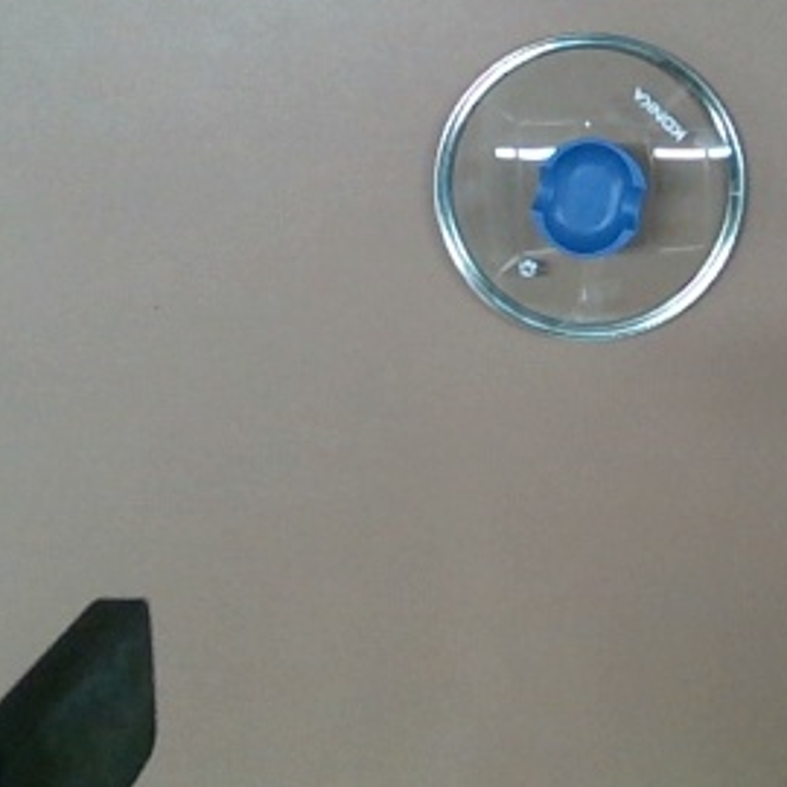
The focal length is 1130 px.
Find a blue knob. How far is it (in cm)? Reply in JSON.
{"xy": [590, 199], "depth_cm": 57.6}
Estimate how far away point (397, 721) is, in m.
0.697
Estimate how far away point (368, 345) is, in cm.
65.8
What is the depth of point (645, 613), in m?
0.679
